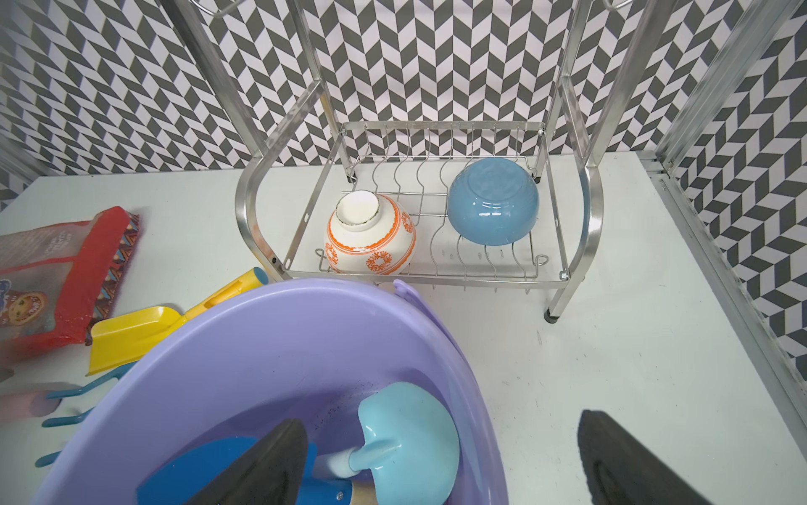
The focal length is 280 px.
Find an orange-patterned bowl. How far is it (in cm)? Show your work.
Location: (371, 240)
Edge pixels: (326, 230), (415, 234)
Apparent size = sqrt((415 - 326)^2 + (234 - 230)^2) = 89 px
Real size ≈ 9.8 cm
Depth = focal length * real size / apparent size = 280 * 9.8 / 89 = 30.8 cm
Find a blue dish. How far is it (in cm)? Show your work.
Location: (491, 192)
Edge pixels: (447, 201), (538, 201)
Apparent size = 538 - 447 = 91 px
Real size ≈ 10.2 cm
Depth = focal length * real size / apparent size = 280 * 10.2 / 91 = 31.4 cm
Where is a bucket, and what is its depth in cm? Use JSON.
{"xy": [295, 349], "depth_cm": 20.1}
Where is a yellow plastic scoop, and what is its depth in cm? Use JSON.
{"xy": [127, 335], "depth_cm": 34.2}
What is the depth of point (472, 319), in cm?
34.4
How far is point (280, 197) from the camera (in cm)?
48.7
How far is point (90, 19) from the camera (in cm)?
36.5
